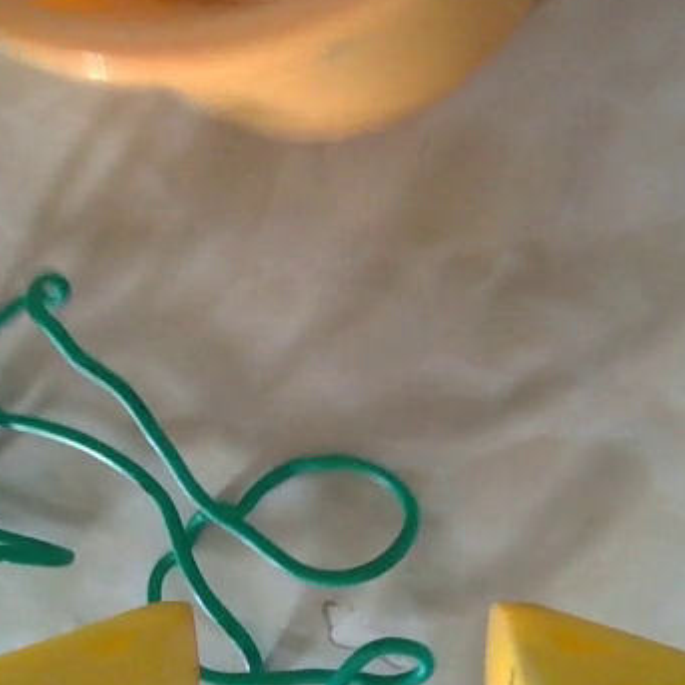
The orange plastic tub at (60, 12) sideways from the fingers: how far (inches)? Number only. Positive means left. 1.2
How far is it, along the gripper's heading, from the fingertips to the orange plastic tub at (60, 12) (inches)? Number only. 0.9
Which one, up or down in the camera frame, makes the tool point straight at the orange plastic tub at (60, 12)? up
